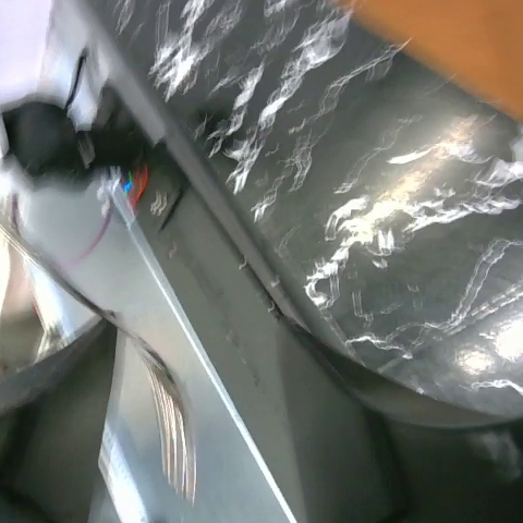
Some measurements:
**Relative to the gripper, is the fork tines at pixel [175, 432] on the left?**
yes

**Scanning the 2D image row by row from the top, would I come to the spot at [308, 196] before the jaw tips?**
yes

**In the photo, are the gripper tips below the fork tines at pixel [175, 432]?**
no

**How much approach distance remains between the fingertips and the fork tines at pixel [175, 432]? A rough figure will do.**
11 cm

